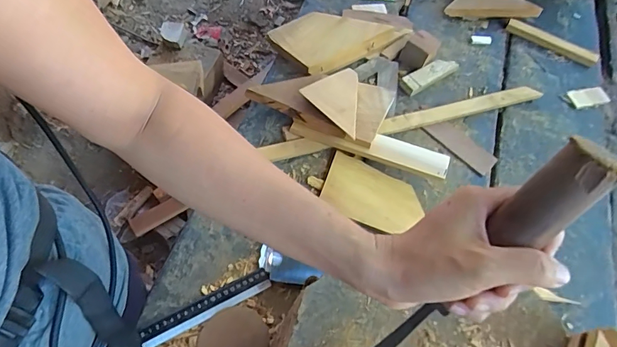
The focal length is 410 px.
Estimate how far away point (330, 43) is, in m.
0.823
